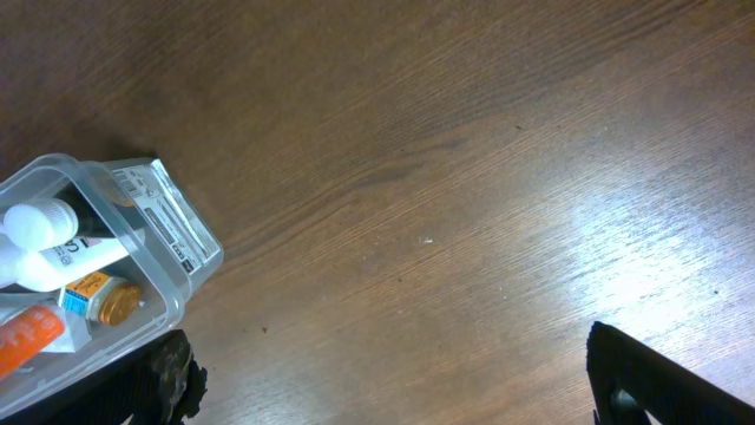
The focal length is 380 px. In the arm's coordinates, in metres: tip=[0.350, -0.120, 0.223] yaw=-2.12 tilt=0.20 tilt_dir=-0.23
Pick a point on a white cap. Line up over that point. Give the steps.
White cap: at (40, 222)
Going straight down, the gripper lands at: (393, 186)
Gap right in the picture ≈ -0.205 m
Gap up in the picture ≈ -0.004 m
Picture right, in the arm's axes = (cos(yaw), sin(yaw)) = (cos(-2.12), sin(-2.12)) = (-0.522, -0.853)
Picture up, in the arm's axes = (-sin(yaw), cos(yaw)) = (0.853, -0.522)
Move = gap right × picture right + gap up × picture up = -0.205 × (-0.522, -0.853) + (-0.004) × (0.853, -0.522) = (0.104, 0.177) m
Goal = tip + move = (0.350, -0.120) + (0.104, 0.177) = (0.454, 0.057) m
Length of the move = √(0.104² + 0.177²) = 0.205 m
Already lined up (within 0.02 m)? 0.205 ≥ 0.02, so no
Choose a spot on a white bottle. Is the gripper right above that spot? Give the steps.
White bottle: at (43, 270)
Going straight down, the gripper lands at: (393, 186)
Gap right in the picture ≈ -0.228 m
Gap up in the picture ≈ -0.042 m
Picture right, in the arm's axes = (cos(yaw), sin(yaw)) = (cos(-2.12), sin(-2.12)) = (-0.522, -0.853)
Picture up, in the arm's axes = (-sin(yaw), cos(yaw)) = (0.853, -0.522)
Move = gap right × picture right + gap up × picture up = -0.228 × (-0.522, -0.853) + (-0.042) × (0.853, -0.522) = (0.083, 0.216) m
Goal = tip + move = (0.350, -0.120) + (0.083, 0.216) = (0.433, 0.096) m
Length of the move = √(0.083² + 0.216²) = 0.231 m
Lined up (within 0.02 m)? 0.231 ≥ 0.02, so no
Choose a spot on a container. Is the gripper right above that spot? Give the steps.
Container: at (135, 198)
Going straight down, the gripper lands at: (393, 186)
Gap right in the picture ≈ -0.180 m
Gap up in the picture ≈ 0.000 m
Picture right, in the arm's axes = (cos(yaw), sin(yaw)) = (cos(-2.12), sin(-2.12)) = (-0.522, -0.853)
Picture up, in the arm's axes = (-sin(yaw), cos(yaw)) = (0.853, -0.522)
Move = gap right × picture right + gap up × picture up = -0.180 × (-0.522, -0.853) + 0.000 × (0.853, -0.522) = (0.094, 0.154) m
Goal = tip + move = (0.350, -0.120) + (0.094, 0.154) = (0.444, 0.034) m
Length of the move = √(0.094² + 0.154²) = 0.180 m
Lined up (within 0.02 m)? 0.180 ≥ 0.02, so no
